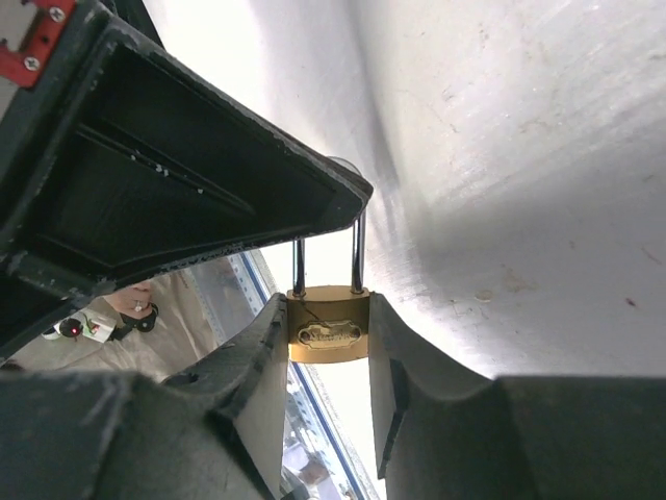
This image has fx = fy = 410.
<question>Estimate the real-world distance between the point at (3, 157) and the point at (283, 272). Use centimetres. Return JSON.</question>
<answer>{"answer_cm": 19.4}</answer>
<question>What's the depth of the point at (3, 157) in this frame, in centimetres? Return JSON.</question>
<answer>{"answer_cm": 8.0}</answer>
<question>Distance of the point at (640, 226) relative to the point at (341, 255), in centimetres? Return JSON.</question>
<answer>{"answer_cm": 12.5}</answer>
